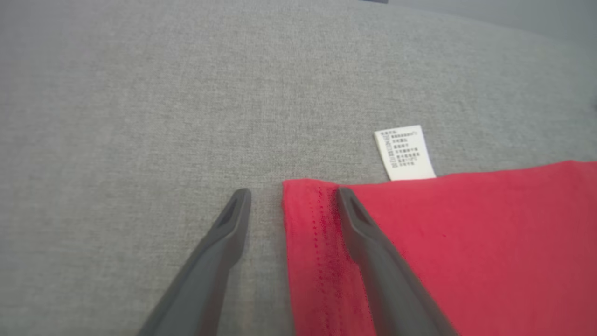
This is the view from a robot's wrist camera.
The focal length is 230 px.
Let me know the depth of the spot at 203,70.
around 5.2 in
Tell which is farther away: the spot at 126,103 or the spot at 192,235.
the spot at 126,103
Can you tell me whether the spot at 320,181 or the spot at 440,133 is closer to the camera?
the spot at 320,181
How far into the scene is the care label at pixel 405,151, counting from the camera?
around 4.8 in
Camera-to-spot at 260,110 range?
around 4.9 in
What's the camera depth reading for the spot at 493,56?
around 7.0 in
